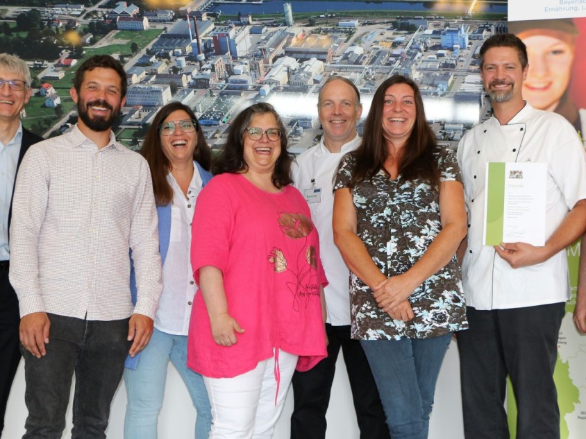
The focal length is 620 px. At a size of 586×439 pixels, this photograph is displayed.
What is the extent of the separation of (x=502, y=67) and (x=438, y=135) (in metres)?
0.83

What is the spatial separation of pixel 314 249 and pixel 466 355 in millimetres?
754

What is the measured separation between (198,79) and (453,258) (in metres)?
1.86

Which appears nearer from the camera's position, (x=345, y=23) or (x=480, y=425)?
(x=480, y=425)

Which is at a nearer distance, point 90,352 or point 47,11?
point 90,352

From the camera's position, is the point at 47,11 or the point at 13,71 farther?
the point at 47,11

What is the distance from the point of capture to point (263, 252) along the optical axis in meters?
2.25

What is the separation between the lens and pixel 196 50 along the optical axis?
3.51 meters

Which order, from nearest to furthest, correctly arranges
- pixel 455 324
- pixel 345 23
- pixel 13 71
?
pixel 455 324, pixel 13 71, pixel 345 23

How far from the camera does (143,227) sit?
2.52 meters

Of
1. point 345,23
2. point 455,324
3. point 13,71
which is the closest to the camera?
point 455,324

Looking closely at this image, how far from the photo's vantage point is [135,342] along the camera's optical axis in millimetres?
2429

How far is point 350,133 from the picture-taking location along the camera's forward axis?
2.90 meters

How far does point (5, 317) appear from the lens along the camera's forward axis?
2.59 metres

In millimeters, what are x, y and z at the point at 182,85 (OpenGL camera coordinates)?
(-607, 741, -3496)

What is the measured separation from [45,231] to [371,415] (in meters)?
1.60

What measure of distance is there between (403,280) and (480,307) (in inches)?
17.1

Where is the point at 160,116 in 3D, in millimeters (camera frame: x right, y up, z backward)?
(-601, 467, -2879)

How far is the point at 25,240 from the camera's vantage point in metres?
2.29

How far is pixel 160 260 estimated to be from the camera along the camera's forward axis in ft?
8.33

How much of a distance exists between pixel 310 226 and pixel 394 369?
2.08 feet

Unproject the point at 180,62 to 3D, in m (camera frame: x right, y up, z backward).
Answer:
(-0.62, 0.87, -3.51)

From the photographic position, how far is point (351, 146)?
2883 mm
